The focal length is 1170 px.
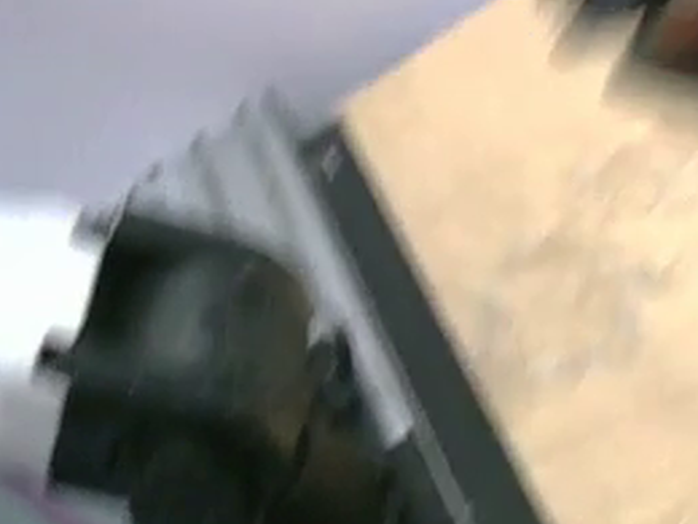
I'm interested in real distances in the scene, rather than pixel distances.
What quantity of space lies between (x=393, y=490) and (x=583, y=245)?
5.04 inches

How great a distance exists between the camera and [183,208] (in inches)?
25.02

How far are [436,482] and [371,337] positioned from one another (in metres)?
0.090

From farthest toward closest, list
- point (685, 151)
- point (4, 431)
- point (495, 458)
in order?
point (685, 151) > point (495, 458) > point (4, 431)

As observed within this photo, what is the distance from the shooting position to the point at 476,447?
1.433 feet

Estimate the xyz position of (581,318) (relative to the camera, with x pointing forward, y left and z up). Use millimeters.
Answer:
(449, -91, -22)

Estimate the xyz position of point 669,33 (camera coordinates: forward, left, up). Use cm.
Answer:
(17.0, -4.7, 3.3)

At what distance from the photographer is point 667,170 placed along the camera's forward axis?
474mm

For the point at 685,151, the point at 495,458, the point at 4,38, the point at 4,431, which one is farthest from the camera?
the point at 4,38

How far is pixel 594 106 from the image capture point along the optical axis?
52.3 cm

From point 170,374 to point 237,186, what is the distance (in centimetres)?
30.7

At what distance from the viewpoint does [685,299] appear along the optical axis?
1.398ft

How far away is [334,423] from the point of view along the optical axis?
46.9 centimetres

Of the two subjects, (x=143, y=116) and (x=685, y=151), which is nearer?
(x=685, y=151)

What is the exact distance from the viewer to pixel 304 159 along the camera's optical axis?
624mm

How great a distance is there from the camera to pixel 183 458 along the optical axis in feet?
1.082

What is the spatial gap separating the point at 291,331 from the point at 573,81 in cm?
24.6

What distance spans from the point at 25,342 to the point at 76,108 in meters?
0.325

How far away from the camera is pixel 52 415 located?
12.75 inches

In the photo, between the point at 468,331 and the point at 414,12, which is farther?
the point at 414,12

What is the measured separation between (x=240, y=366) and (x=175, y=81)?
32.7cm

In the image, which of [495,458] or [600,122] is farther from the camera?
[600,122]

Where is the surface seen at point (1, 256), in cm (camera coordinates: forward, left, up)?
(33.8, 9.5, 0.0)
